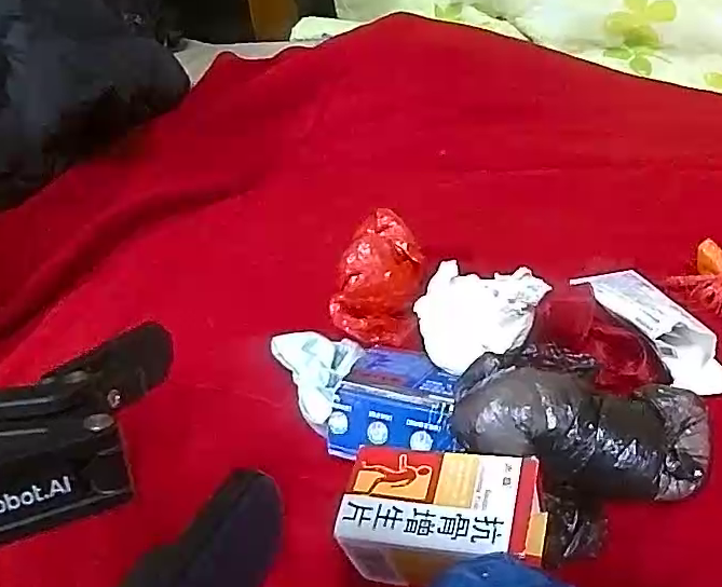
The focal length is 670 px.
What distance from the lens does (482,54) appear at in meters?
0.635

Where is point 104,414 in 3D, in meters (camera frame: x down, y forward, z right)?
(0.030, 0.159, -0.067)

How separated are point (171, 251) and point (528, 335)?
32.8 cm

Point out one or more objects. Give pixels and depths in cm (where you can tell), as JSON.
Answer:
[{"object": "orange-white box", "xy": [440, 517]}, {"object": "black bag", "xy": [586, 431], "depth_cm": 25.5}]

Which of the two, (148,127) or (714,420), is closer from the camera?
(714,420)

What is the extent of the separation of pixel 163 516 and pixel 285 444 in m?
0.082

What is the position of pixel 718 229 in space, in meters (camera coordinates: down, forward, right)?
(-0.042, 0.387, 0.232)

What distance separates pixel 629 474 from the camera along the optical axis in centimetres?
25.4

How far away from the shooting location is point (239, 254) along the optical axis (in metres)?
0.500

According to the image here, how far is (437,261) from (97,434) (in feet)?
1.003

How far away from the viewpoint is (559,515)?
25.6 centimetres

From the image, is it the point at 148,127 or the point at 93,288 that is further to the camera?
the point at 148,127

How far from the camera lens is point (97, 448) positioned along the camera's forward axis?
0.155 m

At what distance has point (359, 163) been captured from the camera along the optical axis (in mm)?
557

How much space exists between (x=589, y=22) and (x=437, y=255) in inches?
16.24

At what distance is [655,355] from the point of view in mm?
293

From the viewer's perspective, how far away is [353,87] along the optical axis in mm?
656

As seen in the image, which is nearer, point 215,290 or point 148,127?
point 215,290
